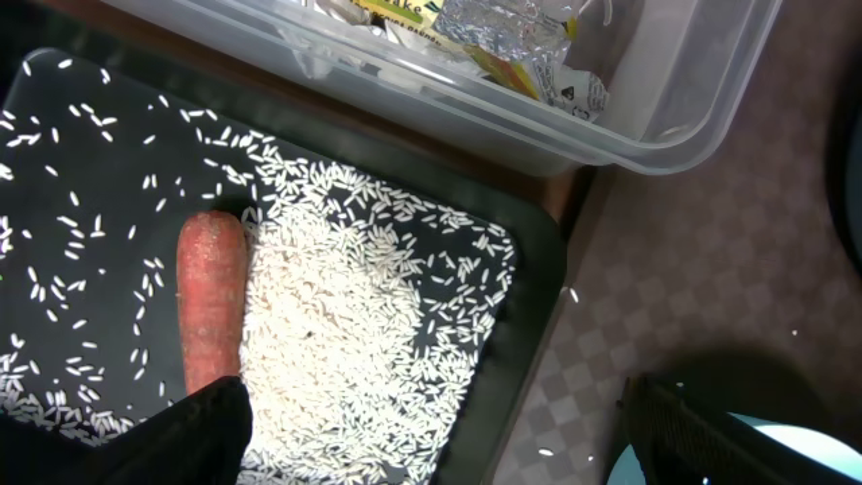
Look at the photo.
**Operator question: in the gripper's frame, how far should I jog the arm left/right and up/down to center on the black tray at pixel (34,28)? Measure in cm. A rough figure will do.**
18 centimeters to the left, 7 centimeters up

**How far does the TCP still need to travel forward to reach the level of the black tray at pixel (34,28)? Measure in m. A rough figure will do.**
0.15 meters

